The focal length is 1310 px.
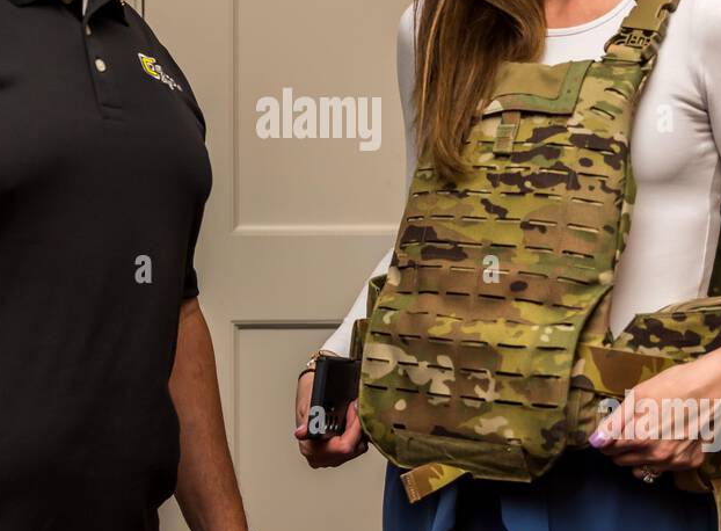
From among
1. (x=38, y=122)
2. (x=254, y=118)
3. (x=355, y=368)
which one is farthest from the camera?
(x=254, y=118)

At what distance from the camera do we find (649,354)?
122 centimetres

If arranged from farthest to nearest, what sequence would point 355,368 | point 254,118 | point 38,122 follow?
point 254,118 > point 355,368 > point 38,122

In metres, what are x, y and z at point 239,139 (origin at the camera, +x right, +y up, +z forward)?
(-0.22, 0.23, 2.36)

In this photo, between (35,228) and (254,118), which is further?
(254,118)

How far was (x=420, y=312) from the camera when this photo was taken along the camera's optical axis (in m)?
1.30

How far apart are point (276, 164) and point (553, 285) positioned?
3.97 ft

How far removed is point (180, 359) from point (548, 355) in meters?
0.46

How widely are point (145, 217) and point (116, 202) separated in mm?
38

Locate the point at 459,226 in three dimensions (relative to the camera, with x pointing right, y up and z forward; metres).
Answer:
(0.10, 0.04, 1.29)

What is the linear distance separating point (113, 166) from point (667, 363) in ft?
1.76

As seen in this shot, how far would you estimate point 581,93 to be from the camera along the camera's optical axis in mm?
1251

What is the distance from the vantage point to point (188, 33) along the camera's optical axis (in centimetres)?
234

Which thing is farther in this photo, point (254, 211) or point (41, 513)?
point (254, 211)

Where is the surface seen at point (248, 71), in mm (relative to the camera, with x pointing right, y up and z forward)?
(-204, 354, 2362)

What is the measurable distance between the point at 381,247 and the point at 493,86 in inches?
42.3

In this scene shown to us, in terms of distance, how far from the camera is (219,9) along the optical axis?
2339mm

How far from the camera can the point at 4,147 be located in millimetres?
1100

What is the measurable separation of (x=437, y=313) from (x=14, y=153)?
0.44 meters

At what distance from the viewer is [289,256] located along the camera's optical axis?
2389mm

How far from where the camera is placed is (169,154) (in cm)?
123

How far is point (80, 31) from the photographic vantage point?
1.19m

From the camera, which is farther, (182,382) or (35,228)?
(182,382)
